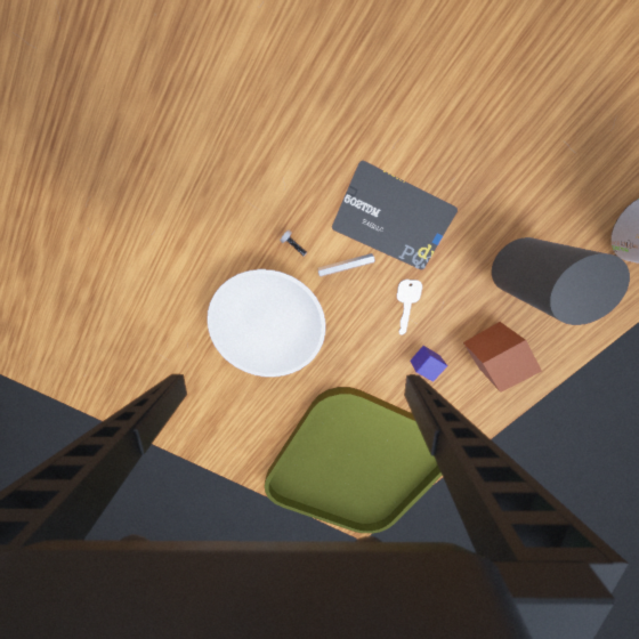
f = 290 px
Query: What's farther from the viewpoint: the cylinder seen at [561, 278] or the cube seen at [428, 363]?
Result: My answer is the cube.
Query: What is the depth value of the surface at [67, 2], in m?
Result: Close to 0.180 m.
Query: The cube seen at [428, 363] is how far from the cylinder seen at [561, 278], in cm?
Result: ~11.6 cm
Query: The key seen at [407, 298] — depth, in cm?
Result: Roughly 25.4 cm from the viewpoint.
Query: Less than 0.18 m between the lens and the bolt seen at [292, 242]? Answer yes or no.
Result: no
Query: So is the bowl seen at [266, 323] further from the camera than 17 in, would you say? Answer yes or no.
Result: no
